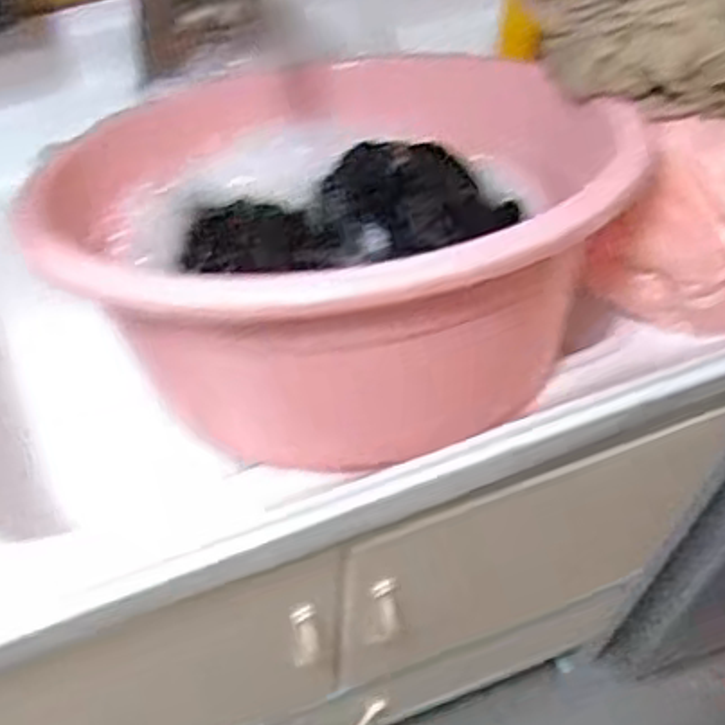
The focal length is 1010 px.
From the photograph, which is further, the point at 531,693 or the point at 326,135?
the point at 531,693

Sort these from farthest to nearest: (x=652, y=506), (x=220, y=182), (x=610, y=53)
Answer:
(x=652, y=506), (x=220, y=182), (x=610, y=53)

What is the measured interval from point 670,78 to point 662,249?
115 millimetres

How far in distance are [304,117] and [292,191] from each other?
0.074 meters

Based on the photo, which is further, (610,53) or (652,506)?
(652,506)

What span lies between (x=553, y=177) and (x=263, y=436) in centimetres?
30.3

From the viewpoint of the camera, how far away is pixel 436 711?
122.2 cm

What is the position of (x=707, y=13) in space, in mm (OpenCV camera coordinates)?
(215, -217, 648)

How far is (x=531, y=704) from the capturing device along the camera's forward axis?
3.881ft

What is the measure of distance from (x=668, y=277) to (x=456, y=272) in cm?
18.9

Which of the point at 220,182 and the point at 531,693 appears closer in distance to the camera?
the point at 220,182

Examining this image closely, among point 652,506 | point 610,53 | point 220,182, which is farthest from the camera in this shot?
point 652,506

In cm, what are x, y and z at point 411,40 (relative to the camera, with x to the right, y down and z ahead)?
(4.5, -30.1, 96.5)

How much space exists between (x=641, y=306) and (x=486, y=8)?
356mm

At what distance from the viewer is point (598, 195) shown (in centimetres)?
61.0

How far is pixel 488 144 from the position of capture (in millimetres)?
799

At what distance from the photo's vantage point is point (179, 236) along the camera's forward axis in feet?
2.527

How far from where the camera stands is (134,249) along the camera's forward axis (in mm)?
750

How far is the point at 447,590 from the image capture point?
114.9 centimetres

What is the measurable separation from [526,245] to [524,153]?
0.189 metres

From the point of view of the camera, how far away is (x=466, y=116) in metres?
0.807

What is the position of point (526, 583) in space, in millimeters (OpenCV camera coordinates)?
(186, 251, 1136)

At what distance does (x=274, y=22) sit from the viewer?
32.92 inches
